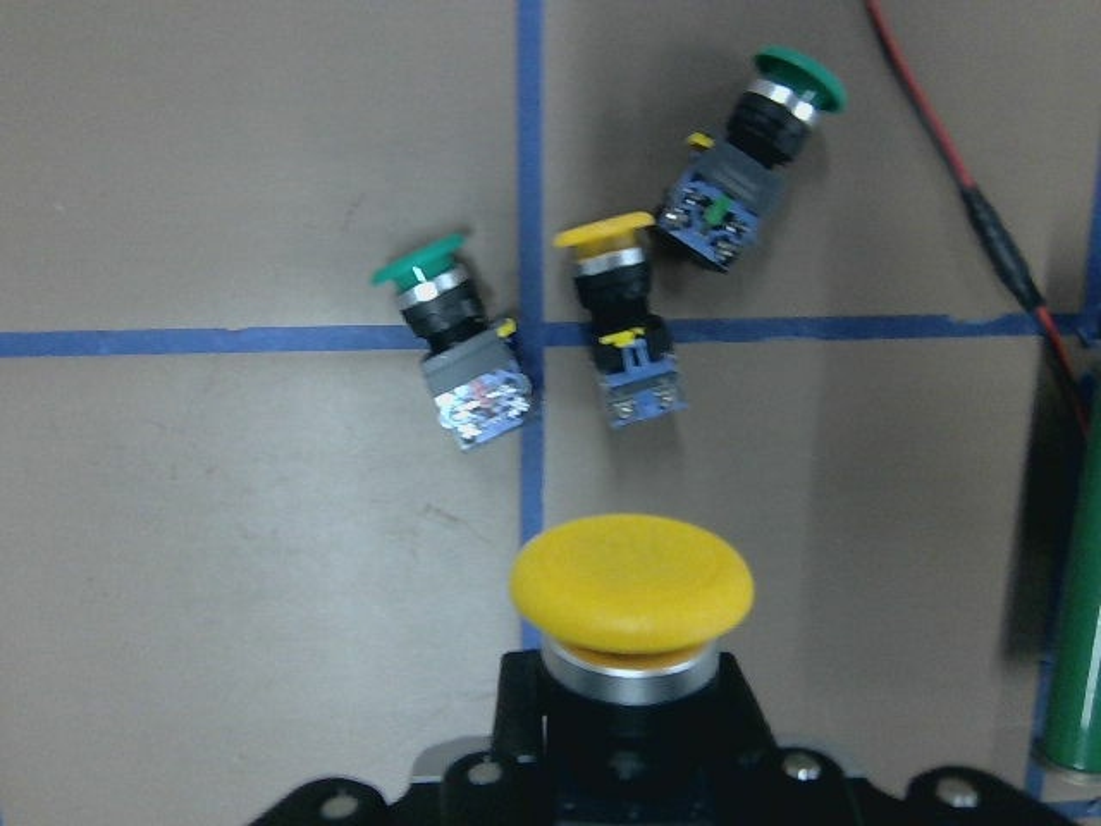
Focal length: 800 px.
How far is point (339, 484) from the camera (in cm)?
33.3
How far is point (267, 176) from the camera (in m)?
0.31
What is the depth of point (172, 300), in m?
0.32
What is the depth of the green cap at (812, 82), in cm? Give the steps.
Real span: about 3.5 cm
Edge pixels: (762, 51), (845, 103)
Span in the image = sqrt((845 - 762)^2 + (103 - 51)^2) = 98 px
Distance from the camera = focal length * real span / span in the image = 800 * 3.5 / 98 = 28.6 cm
